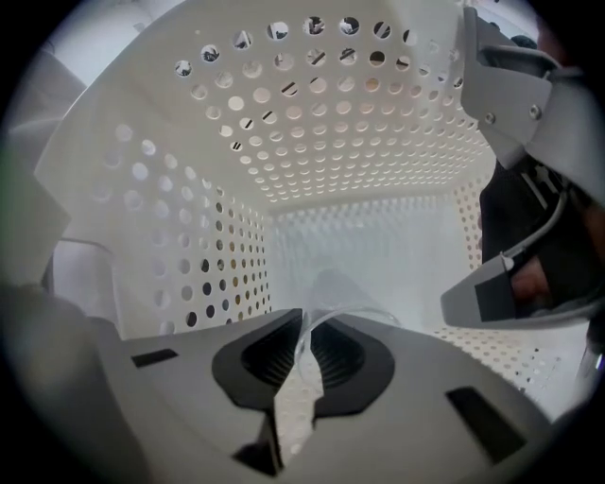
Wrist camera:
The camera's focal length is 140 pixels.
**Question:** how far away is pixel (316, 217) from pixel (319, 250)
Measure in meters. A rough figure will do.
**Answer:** roughly 0.05m

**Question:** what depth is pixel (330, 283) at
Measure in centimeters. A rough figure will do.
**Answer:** The depth is 19cm.

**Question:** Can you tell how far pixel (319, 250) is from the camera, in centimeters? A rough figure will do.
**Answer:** Estimated at 19cm.

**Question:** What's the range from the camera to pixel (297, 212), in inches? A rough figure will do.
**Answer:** 8in from the camera.

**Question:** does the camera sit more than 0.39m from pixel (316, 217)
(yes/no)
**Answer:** no

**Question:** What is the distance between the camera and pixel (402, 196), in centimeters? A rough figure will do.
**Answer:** It's about 19cm away.

